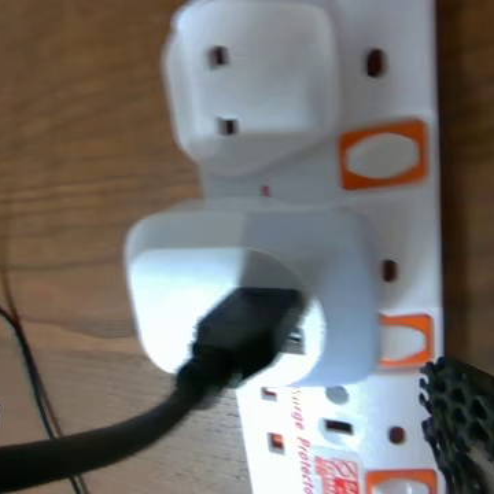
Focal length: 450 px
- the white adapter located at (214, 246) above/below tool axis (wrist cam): 27 millimeters up
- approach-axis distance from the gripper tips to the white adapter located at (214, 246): 25 millimeters
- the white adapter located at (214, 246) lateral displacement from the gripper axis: 6 millimeters to the right
